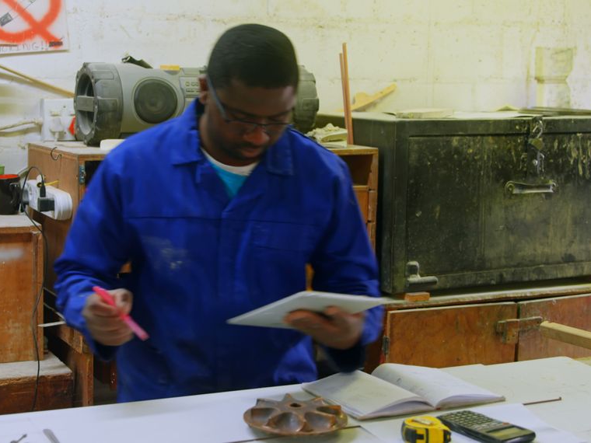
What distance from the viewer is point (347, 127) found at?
3.02 metres

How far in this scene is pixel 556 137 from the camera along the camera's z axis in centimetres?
308

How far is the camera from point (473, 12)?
145 inches

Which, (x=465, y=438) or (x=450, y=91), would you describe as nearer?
(x=465, y=438)

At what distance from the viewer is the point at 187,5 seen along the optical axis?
10.4 feet

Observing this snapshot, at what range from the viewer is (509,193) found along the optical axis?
3.02 metres

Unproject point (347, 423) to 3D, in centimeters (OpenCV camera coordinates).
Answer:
(9, 34, 150)

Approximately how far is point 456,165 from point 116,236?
1.57 m

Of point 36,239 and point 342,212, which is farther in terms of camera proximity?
point 36,239

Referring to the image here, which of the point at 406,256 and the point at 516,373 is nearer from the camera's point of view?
the point at 516,373

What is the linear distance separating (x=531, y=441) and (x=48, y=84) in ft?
6.96

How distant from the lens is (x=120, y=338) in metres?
1.50

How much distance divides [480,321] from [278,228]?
157 cm

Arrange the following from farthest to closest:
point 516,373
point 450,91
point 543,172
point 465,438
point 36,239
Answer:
1. point 450,91
2. point 543,172
3. point 36,239
4. point 516,373
5. point 465,438

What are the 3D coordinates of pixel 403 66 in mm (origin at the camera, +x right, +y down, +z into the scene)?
(429, -615, 3581)

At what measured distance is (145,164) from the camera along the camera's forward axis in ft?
5.33

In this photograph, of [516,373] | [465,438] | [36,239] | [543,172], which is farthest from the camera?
[543,172]

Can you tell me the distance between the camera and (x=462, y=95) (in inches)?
146

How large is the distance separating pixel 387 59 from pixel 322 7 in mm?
348

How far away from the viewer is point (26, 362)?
257 centimetres

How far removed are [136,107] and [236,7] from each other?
2.56 feet

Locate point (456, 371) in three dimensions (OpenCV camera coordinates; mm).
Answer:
(332, 311, 1875)

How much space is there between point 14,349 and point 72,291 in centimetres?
112
